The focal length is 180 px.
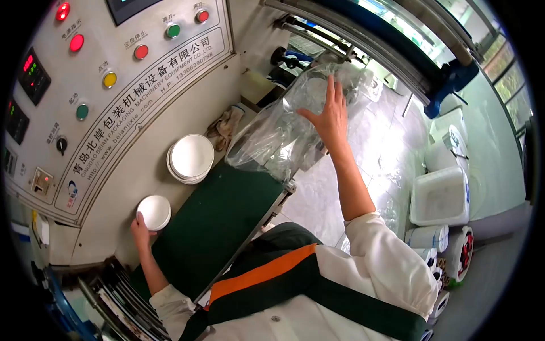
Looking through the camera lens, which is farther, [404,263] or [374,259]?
[374,259]

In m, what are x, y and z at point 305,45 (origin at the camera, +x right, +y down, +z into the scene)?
(0.417, -1.373, 1.714)

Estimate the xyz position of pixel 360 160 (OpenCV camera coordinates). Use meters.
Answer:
(0.861, -0.005, 1.525)

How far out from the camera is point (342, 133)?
1.112 ft

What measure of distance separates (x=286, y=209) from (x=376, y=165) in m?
1.015

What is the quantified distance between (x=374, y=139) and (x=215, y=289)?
1.906 meters

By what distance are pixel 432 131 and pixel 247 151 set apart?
2764 mm

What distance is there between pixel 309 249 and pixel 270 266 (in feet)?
0.230

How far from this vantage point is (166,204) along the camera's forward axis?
43.5 cm

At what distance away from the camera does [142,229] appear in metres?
0.348

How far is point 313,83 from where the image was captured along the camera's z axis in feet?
1.855

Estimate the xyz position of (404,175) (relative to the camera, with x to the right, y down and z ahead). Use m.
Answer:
(1.479, 0.158, 1.509)

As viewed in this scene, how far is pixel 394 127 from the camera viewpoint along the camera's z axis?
174.9 centimetres

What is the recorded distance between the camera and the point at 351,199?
0.340 metres

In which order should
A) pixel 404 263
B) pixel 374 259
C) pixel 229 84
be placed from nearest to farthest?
pixel 404 263, pixel 374 259, pixel 229 84

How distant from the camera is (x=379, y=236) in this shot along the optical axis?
230 mm

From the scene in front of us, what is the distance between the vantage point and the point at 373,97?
1397 millimetres

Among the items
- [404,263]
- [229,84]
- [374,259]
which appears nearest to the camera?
[404,263]

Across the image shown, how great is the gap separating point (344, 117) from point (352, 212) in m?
0.212

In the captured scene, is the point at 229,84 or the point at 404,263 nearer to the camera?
the point at 404,263

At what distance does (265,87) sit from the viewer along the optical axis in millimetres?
623

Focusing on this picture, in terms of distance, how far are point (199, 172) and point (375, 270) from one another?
1.468 feet
